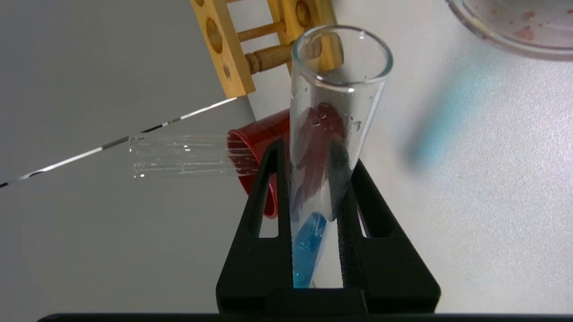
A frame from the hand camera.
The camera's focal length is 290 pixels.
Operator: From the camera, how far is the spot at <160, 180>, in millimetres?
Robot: 383
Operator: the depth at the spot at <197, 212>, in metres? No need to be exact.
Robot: 0.41
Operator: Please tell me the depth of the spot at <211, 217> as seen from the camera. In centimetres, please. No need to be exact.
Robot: 42
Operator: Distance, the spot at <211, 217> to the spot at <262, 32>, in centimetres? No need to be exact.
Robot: 28
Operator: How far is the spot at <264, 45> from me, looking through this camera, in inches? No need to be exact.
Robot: 12
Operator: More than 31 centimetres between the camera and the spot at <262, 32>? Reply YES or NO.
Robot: NO
